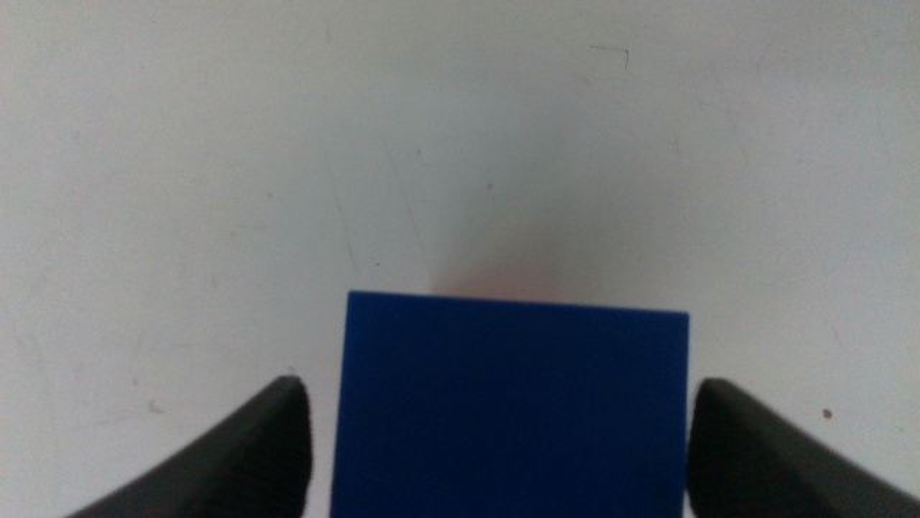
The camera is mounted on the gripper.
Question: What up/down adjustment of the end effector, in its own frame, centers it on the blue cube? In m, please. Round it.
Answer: 0.01 m up

